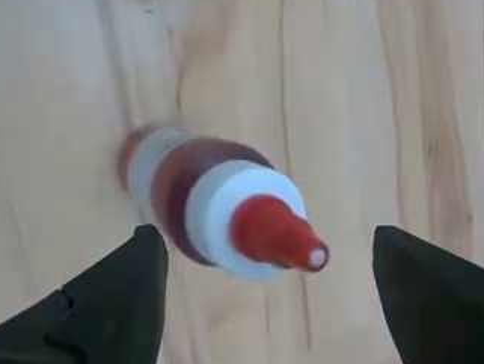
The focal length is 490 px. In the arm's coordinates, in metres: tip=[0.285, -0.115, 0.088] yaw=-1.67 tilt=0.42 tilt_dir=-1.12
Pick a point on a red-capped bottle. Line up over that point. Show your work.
Red-capped bottle: at (223, 212)
Spot straight below the gripper: (272, 242)
Offset right in the image ≈ -0.009 m
Offset up in the image ≈ 0.005 m
Image right, in the arm's axes = (cos(yaw), sin(yaw)) = (cos(-1.67), sin(-1.67)) = (-0.099, -0.995)
Image up, in the arm's axes = (-sin(yaw), cos(yaw)) = (0.995, -0.099)
Move = offset right × image right + offset up × image up = -0.009 × (-0.099, -0.995) + 0.005 × (0.995, -0.099) = (0.006, 0.008) m
New position = tip + move = (0.285, -0.115) + (0.006, 0.008) = (0.291, -0.107) m
Distance to move = √(0.006² + 0.008²) = 0.010 m
Lined up before the move (within 0.02 m)? 0.010 < 0.02, so yes
